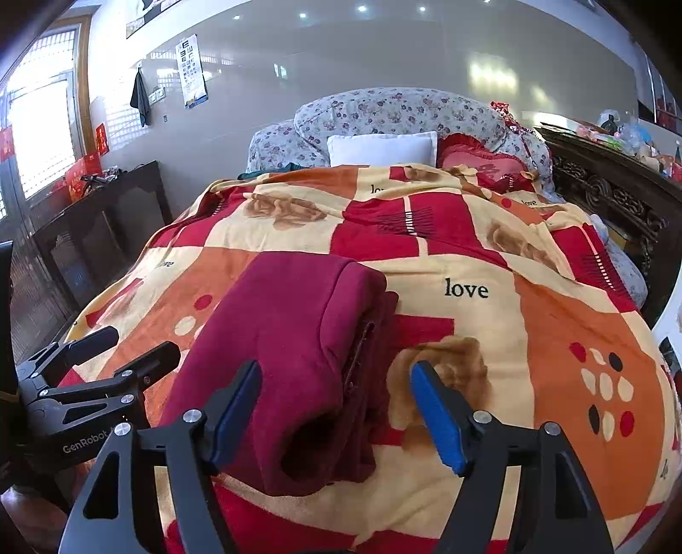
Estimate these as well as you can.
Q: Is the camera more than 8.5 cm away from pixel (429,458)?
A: Yes.
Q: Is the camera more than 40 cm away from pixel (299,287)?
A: No.
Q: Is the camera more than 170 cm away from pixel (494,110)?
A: No.
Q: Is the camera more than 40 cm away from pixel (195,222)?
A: Yes.
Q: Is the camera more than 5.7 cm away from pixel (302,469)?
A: Yes.
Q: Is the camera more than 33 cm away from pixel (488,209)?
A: Yes.
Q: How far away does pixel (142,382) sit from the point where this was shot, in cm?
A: 10.8 cm.
